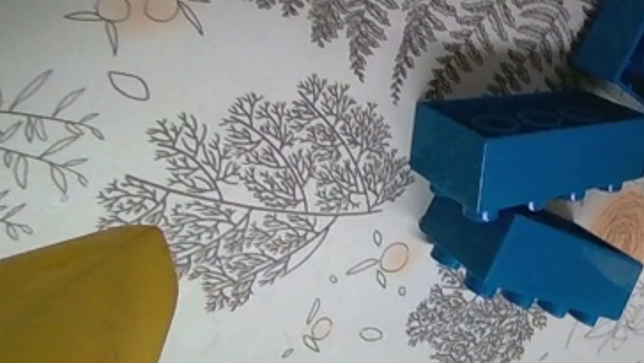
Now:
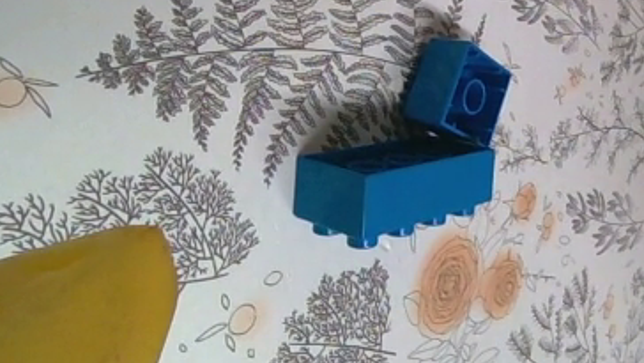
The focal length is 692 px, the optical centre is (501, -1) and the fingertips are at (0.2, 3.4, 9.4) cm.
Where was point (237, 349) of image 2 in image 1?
[388, 286]
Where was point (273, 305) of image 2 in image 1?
[426, 246]
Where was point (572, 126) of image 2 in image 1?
out of view
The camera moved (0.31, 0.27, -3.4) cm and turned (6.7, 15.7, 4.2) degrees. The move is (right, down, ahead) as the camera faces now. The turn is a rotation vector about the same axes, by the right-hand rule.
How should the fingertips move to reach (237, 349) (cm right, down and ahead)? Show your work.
Match in image 1: (388, 286)
Lens distortion: small
With the camera's turn undone = (388, 286) rotated by (-6.7, -15.7, -4.2) degrees = (193, 434)
Disparity in y = 434 - 349 = 85 px
Pixels from centre = 434 - (-1) = 435 px
Depth = (focal length * move down - pixels from centre * move ahead) / disparity = (692 * 0.27 - 435 * (-3.4)) / 85 = (186.84 - (-1479)) / 85 = 1665.84 / 85 = 19.6 cm
Right of the camera ≈ -7.6 cm
Down from the camera ≈ 10.0 cm
From the fingertips = (right, down, depth) - fingertips = (-7.6, 10.0, 19.6) - (0.2, 3.4, 9.4) = (-7.8, 6.6, 10.2) cm
Would the fingertips close on that exact spot? no
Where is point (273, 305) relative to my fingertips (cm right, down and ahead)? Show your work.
Match in image 1: (426, 246)
Lens distortion: small
With the camera's turn undone = (426, 246) rotated by (-6.7, -15.7, -4.2) degrees = (238, 376)
Disparity in y = 376 - 305 = 71 px
Pixels from centre = 376 - (-1) = 377 px
Depth = (focal length * move down - pixels from centre * move ahead) / disparity = (692 * 0.27 - 377 * (-3.4)) / 71 = (186.84 - (-1281.8)) / 71 = 1468.64 / 71 = 20.7 cm
Right of the camera = (x - centre x) * depth / focal length = (273 - 501) * 20.7 / 692 = -6.8 cm
Down from the camera = (y - centre y) * depth / focal length = (305 - (-1)) * 20.7 / 692 = 9.2 cm
From the fingertips = (right, down, depth) - fingertips = (-6.8, 9.2, 20.7) - (0.2, 3.4, 9.4) = (-7.0, 5.8, 11.3) cm
Would the fingertips close on that exact spot? no
